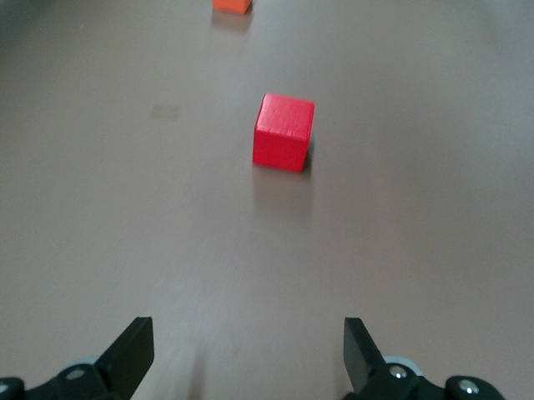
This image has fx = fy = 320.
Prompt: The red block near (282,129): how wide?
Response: Approximately 4.7 cm.

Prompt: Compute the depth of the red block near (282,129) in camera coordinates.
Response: 27.9 cm from the camera.

